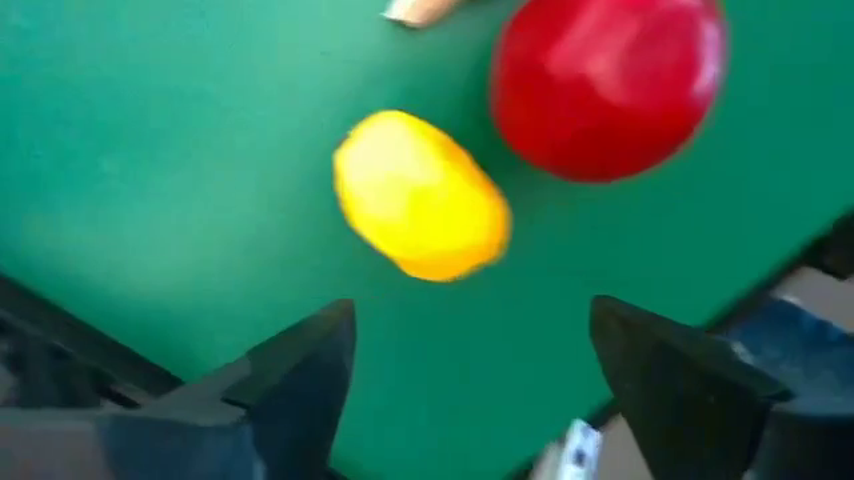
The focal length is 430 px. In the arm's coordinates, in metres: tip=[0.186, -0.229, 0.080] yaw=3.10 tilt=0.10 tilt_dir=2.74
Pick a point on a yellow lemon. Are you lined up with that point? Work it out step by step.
Yellow lemon: at (420, 194)
Spot straight below the gripper: (446, 248)
Error right in the image: about -0.009 m
Error up in the image: about 0.020 m
Image right, in the arm's axes = (cos(yaw), sin(yaw)) = (cos(3.10), sin(3.10)) = (-0.999, 0.042)
Image up, in the arm's axes = (-sin(yaw), cos(yaw)) = (-0.042, -0.999)
Move = error right * image right + error up * image up = -0.009 * (-0.999, 0.042) + 0.020 * (-0.042, -0.999) = (0.008, -0.020) m
Goal = tip + move = (0.186, -0.229) + (0.008, -0.020) = (0.194, -0.249) m
Length of the move = sqrt(0.008^2 + (-0.020)^2) = 0.022 m
Lined up (within 0.02 m)? 0.022 >= 0.02, so no
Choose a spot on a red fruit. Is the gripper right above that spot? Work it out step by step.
Red fruit: at (607, 80)
Spot straight below the gripper: (446, 248)
Error right in the image: about 0.042 m
Error up in the image: about 0.056 m
Image right, in the arm's axes = (cos(yaw), sin(yaw)) = (cos(3.10), sin(3.10)) = (-0.999, 0.042)
Image up, in the arm's axes = (-sin(yaw), cos(yaw)) = (-0.042, -0.999)
Move = error right * image right + error up * image up = 0.042 * (-0.999, 0.042) + 0.056 * (-0.042, -0.999) = (-0.044, -0.054) m
Goal = tip + move = (0.186, -0.229) + (-0.044, -0.054) = (0.142, -0.283) m
Length of the move = sqrt((-0.044)^2 + (-0.054)^2) = 0.070 m
Lined up (within 0.02 m)? 0.070 >= 0.02, so no
